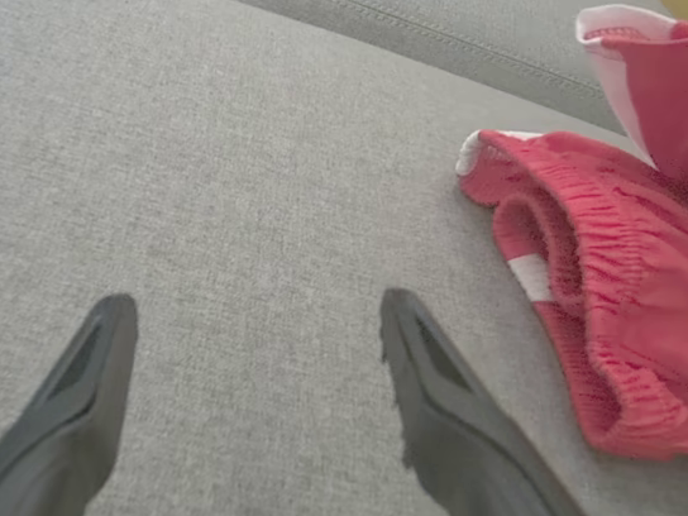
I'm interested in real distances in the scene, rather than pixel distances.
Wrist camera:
The vector from pixel (268, 114) to pixel (589, 328) has a length of one hundred forty millimetres.
The vector from the elastic waistband at pixel (560, 280) to pixel (141, 218) has a length of one hundred thirty-two millimetres.
The vector from pixel (43, 13) to pixel (53, 423) has a length of two hundred twenty-eight millimetres.
The vector from pixel (152, 162) to pixel (178, 311) has a length of sixty-two millimetres.
Between pixel (43, 13) and pixel (152, 162), the object deeper in the scene is pixel (43, 13).
For the elastic waistband at pixel (560, 280) versus pixel (178, 311), closer to the camera is pixel (178, 311).
Between pixel (268, 114) and pixel (141, 218), the one more in the foreground is pixel (141, 218).
Looking at pixel (589, 328) and pixel (53, 423), the one further back is pixel (589, 328).
